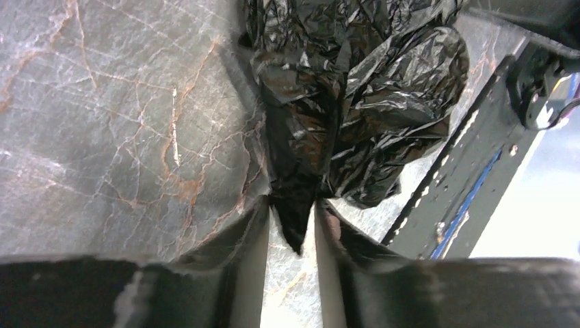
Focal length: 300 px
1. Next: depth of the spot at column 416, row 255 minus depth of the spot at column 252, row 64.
~113 millimeters
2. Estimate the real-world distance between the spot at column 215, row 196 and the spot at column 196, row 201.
~9 millimeters
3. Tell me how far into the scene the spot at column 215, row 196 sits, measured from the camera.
~144 millimeters
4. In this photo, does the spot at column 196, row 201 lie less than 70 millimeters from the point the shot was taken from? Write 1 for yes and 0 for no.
0
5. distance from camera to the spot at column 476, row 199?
~282 millimeters
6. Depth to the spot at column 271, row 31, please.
~127 millimeters
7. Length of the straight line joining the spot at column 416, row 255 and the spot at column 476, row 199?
~93 millimeters
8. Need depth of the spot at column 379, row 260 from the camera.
~71 millimeters
